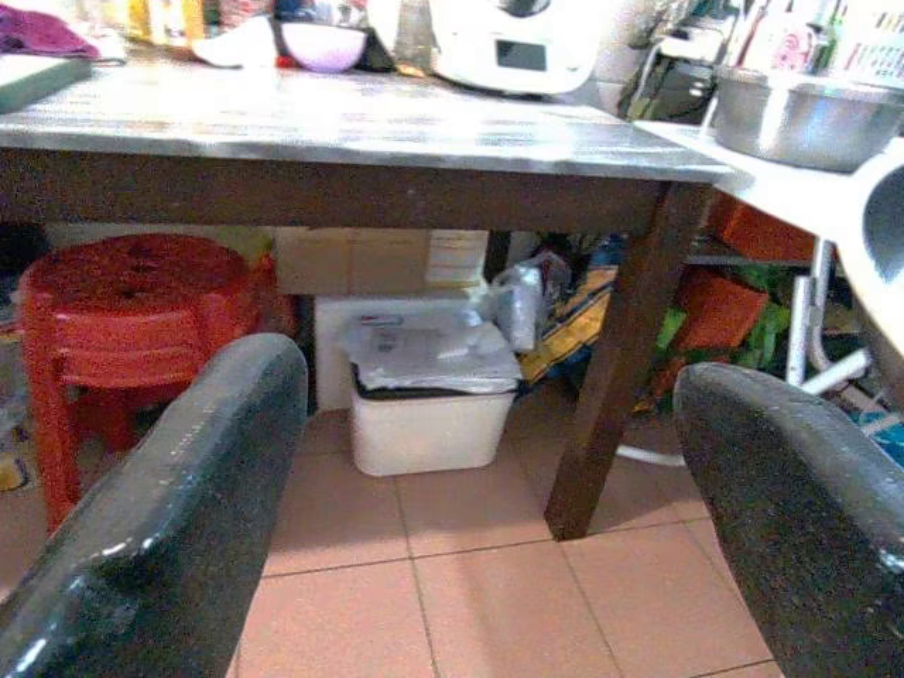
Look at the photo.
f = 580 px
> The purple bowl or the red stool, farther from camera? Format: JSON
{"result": "purple bowl"}
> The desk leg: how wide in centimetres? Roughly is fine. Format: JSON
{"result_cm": 8}
